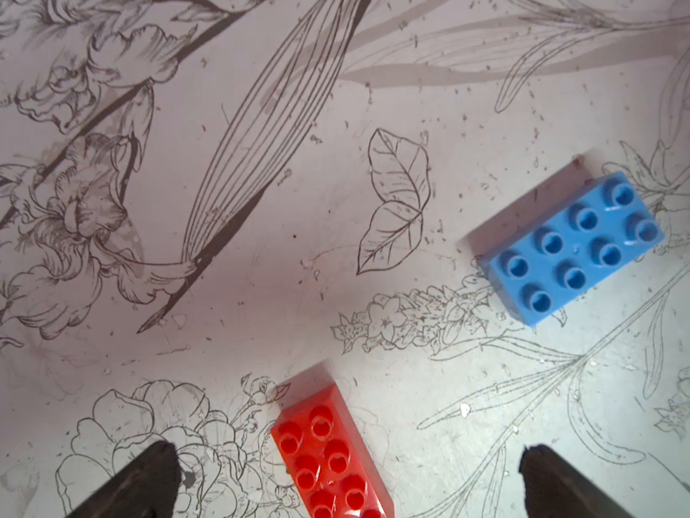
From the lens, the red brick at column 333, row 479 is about 15.9 centimetres away.
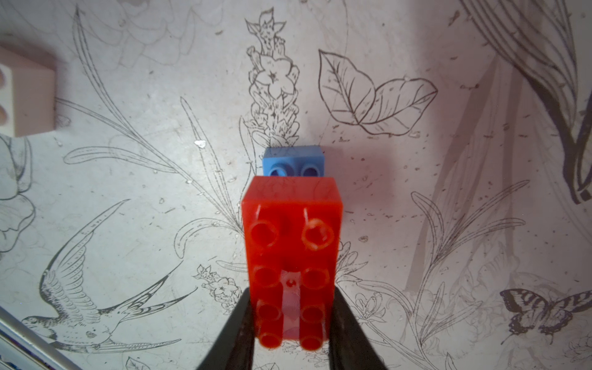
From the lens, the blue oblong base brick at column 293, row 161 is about 10.6 centimetres away.
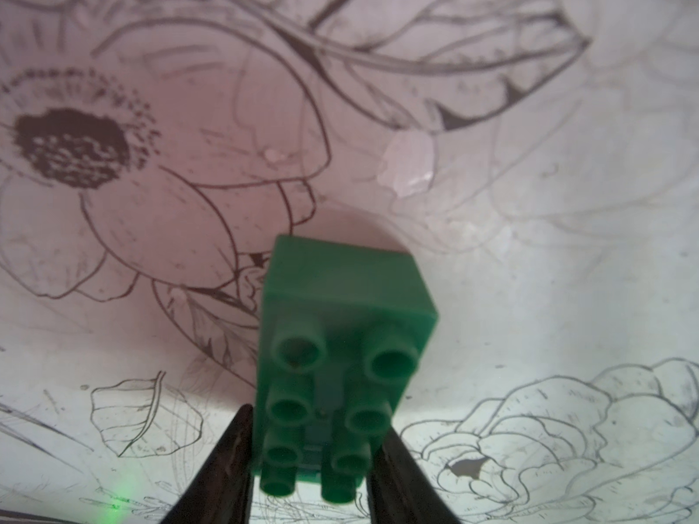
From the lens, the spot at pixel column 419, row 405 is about 10.0 centimetres away.
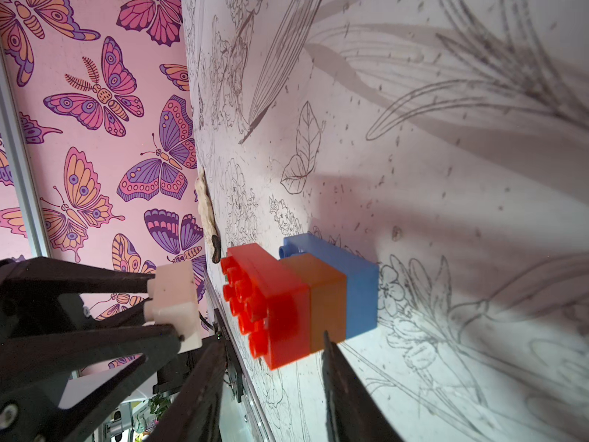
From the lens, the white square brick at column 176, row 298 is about 11.7 centimetres away.
